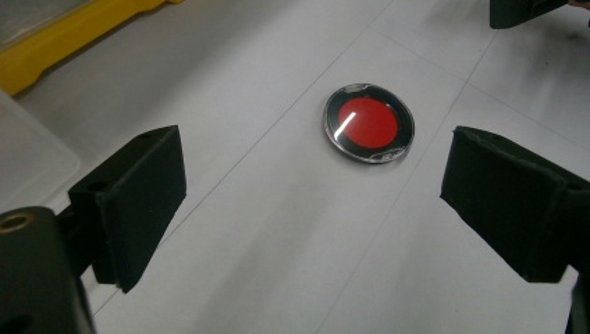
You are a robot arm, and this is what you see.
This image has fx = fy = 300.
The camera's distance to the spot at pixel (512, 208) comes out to 0.071 m.
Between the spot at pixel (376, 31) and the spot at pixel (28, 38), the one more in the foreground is the spot at pixel (28, 38).
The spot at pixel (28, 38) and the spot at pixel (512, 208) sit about 0.257 m from each other.
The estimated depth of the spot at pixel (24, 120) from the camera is 0.186 m.
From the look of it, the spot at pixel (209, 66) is 0.220 m from the camera.
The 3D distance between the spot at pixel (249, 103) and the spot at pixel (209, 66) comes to 0.044 m.
